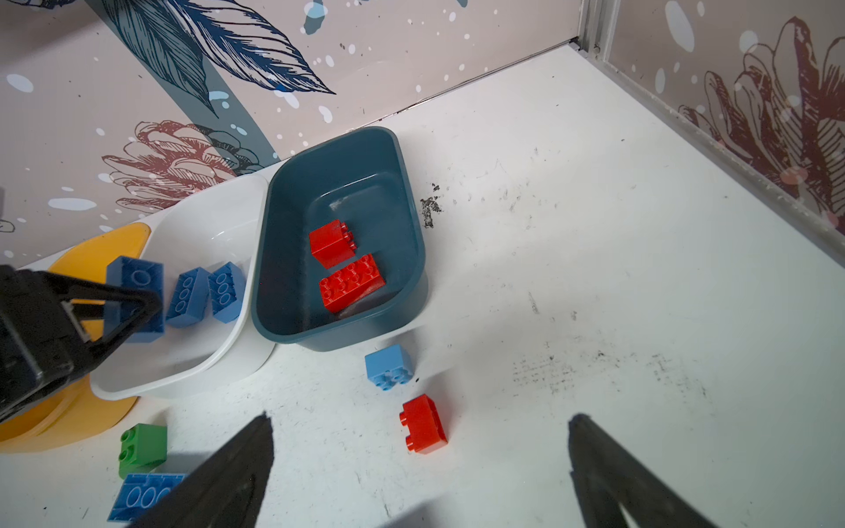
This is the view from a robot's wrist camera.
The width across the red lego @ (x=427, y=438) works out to 2 cm.
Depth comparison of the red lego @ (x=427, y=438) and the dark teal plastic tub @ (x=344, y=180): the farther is the dark teal plastic tub.
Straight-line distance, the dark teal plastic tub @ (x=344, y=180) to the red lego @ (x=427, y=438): 32 cm.
